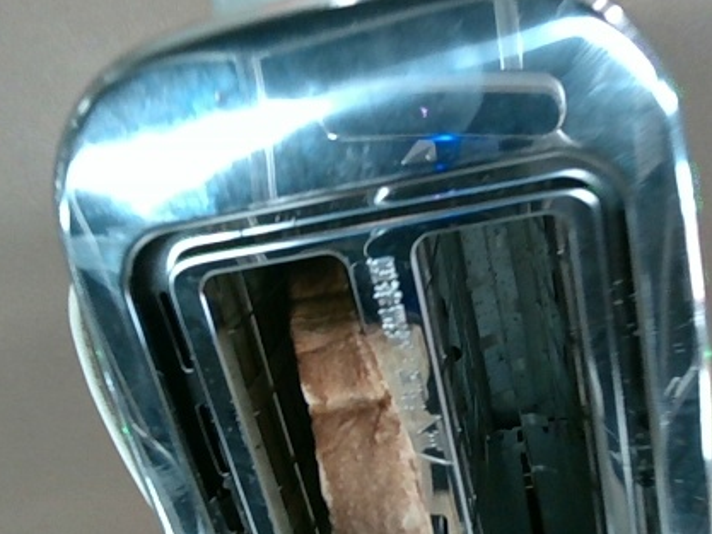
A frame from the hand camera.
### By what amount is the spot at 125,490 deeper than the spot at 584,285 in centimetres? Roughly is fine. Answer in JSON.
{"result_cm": 26}

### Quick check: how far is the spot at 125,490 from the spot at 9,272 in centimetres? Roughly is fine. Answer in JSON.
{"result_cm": 14}

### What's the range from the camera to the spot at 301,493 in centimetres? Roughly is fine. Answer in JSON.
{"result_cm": 18}

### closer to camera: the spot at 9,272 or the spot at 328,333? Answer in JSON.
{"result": "spot at 328,333"}

